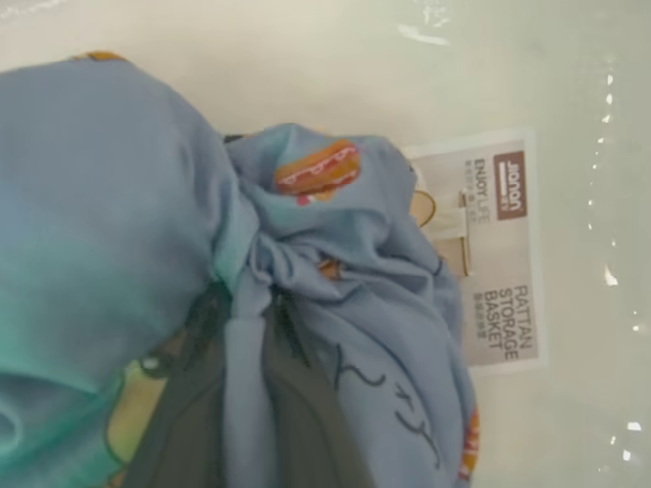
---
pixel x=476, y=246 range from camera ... 6.4 in
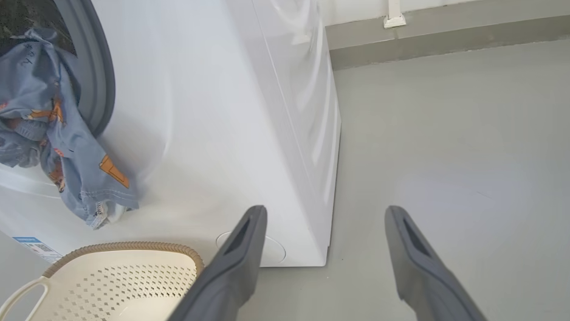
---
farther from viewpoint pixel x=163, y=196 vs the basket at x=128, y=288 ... the basket at x=128, y=288
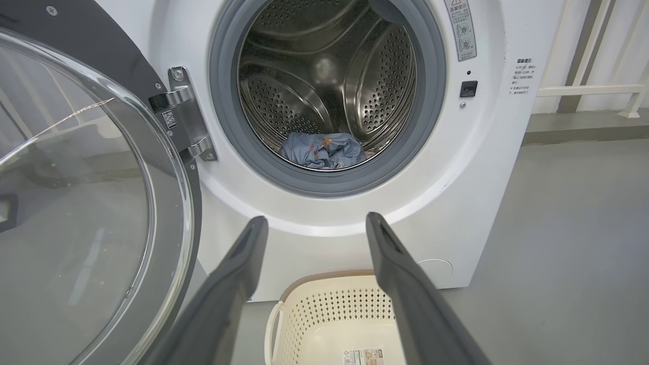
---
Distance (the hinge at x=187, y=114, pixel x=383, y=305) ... 19.4 in
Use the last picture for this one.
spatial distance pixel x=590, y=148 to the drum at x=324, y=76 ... 47.1 in
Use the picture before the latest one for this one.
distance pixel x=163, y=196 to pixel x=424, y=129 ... 20.7 in
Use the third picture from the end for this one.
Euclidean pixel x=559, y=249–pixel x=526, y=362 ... 1.6 in
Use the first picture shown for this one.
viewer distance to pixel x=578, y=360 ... 6.8 in
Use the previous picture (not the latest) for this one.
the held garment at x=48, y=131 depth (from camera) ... 13.9 in
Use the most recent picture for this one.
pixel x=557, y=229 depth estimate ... 26.2 in
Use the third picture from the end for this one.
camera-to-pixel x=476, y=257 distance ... 6.4 in
